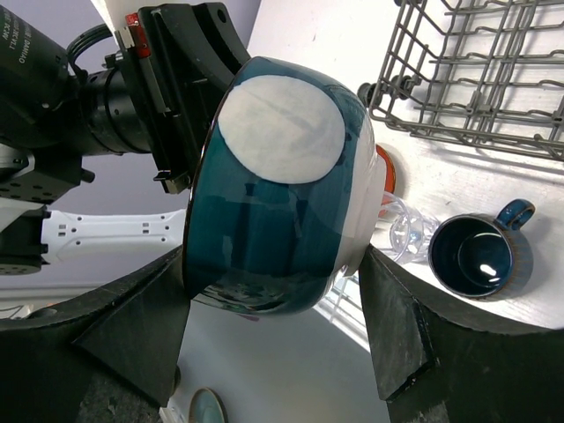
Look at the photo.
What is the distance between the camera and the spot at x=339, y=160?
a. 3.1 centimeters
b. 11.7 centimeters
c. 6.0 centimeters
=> b. 11.7 centimeters
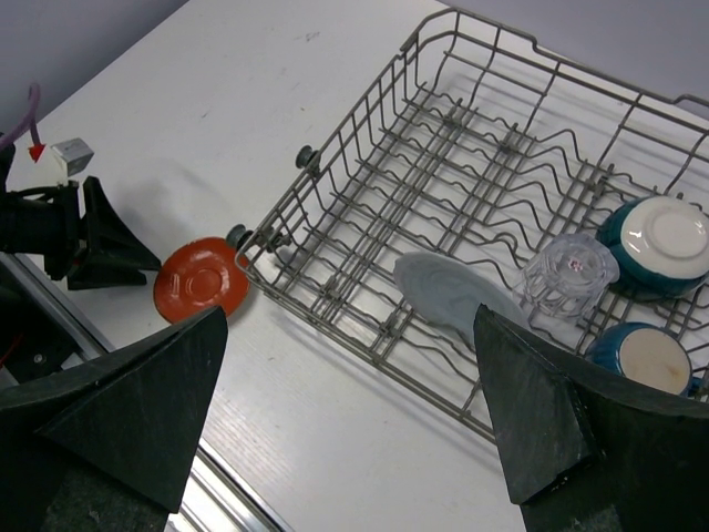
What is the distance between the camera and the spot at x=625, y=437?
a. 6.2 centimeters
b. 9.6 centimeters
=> a. 6.2 centimeters
